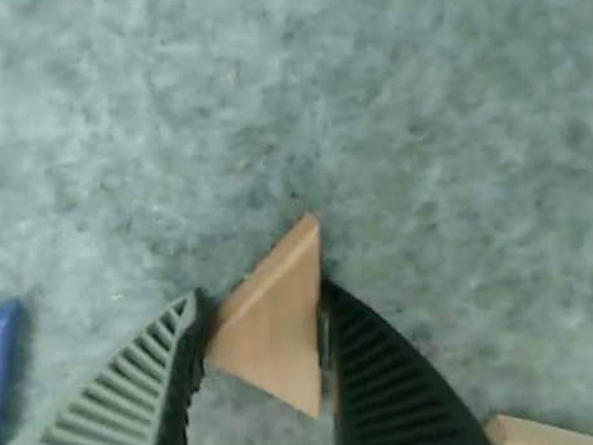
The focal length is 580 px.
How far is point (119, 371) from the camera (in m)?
0.097
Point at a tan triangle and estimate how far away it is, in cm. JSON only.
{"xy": [277, 337], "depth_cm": 11.2}
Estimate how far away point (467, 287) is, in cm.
11.3
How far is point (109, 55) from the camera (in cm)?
9.4
